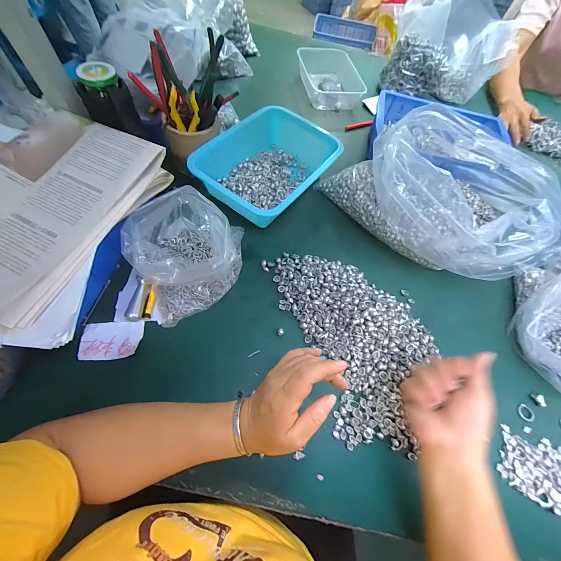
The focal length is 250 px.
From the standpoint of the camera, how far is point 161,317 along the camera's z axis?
0.376 meters

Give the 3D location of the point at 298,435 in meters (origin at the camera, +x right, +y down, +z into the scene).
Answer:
(0.017, 0.147, 0.243)

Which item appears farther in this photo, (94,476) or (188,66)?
(188,66)

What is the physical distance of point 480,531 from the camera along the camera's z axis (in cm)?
22.9

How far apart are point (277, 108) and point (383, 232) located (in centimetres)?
33.5

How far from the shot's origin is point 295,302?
412 mm

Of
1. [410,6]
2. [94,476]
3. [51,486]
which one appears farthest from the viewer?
[410,6]

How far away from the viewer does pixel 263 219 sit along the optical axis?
1.486ft

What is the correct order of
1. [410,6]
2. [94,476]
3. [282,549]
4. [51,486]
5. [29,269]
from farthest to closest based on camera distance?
1. [410,6]
2. [29,269]
3. [282,549]
4. [94,476]
5. [51,486]

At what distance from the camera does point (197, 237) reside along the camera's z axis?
406 mm

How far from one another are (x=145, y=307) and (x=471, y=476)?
43.1 cm

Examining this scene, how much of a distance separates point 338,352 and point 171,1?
28.81 inches

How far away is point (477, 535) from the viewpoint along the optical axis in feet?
0.749

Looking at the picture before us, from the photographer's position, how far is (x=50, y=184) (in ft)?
1.057

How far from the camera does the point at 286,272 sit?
16.98 inches

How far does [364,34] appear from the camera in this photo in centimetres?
203.5

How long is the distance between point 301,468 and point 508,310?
17.48 inches

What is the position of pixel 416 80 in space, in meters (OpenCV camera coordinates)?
(0.355, -0.523, 0.665)

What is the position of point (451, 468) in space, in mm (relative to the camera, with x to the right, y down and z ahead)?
(165, 182, 246)

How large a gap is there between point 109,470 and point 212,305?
218 millimetres

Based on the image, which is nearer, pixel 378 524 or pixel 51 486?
pixel 51 486

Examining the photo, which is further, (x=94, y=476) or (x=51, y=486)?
(x=94, y=476)

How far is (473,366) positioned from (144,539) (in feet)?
1.146
